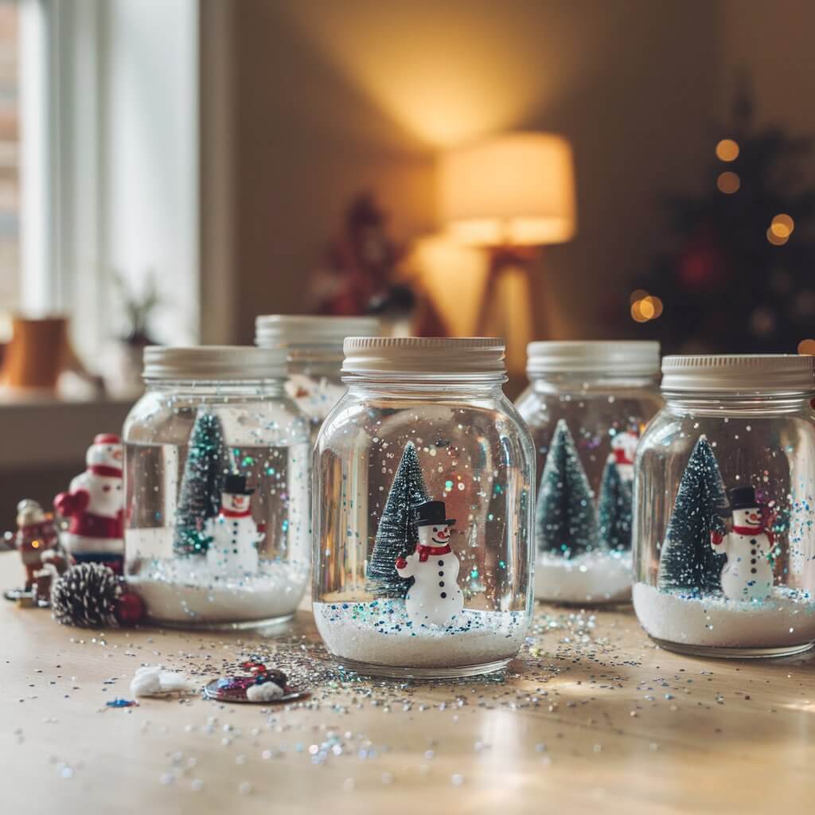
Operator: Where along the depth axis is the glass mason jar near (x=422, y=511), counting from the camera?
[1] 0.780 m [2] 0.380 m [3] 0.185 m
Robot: [1]
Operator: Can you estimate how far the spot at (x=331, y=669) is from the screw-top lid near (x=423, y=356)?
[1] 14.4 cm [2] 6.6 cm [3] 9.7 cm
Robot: [1]
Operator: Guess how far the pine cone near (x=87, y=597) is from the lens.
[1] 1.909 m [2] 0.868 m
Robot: [2]
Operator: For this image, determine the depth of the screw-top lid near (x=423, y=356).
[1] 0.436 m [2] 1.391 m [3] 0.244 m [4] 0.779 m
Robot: [4]
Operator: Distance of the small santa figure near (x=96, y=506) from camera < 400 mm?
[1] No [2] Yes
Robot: [1]
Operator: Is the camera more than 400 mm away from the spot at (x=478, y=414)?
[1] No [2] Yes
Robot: [2]
